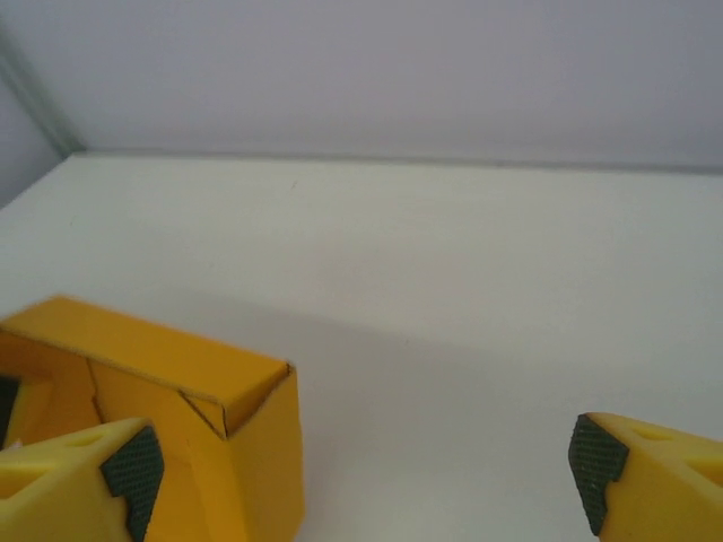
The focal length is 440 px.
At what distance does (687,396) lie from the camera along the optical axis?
0.926 ft

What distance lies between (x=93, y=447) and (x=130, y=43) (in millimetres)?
623

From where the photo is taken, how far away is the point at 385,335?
359mm

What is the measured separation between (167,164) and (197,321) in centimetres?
33.3

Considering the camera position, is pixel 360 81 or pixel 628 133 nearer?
pixel 628 133

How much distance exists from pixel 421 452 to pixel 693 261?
0.270 metres

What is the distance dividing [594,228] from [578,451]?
1.171 feet

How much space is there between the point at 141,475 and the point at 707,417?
0.321 meters

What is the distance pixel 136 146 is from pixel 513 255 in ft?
1.952

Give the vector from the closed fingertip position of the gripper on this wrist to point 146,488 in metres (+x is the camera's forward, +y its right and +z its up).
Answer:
(-0.005, -0.045, -0.009)

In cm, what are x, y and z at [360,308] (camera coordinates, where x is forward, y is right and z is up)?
(38.2, -0.3, -3.3)

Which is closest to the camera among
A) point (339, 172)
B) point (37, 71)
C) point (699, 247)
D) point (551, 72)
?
point (699, 247)

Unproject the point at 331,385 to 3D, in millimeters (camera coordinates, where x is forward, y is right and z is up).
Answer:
(335, -25, -88)

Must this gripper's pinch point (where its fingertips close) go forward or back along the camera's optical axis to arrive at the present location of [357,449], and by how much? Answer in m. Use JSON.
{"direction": "forward", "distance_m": 0.203}

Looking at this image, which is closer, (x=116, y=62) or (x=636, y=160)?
(x=636, y=160)

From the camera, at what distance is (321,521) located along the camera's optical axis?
10.60 inches

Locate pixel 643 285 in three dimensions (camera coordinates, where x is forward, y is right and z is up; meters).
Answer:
(0.348, 0.222, -0.012)

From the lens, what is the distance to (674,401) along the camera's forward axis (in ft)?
0.923

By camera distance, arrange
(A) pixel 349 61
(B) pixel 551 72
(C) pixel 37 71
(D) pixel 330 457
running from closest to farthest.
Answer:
(D) pixel 330 457, (B) pixel 551 72, (A) pixel 349 61, (C) pixel 37 71

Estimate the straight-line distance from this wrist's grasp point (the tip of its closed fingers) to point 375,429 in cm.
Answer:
22.4

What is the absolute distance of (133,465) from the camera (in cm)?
8.4

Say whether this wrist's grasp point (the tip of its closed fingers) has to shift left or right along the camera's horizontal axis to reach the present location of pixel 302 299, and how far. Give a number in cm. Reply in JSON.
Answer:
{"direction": "left", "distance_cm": 5.7}

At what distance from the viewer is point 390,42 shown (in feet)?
1.472

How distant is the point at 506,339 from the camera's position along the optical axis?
13.24 inches

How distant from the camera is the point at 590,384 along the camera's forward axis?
0.984ft

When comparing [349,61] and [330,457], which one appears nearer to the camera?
[330,457]

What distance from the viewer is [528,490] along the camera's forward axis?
26.1 centimetres
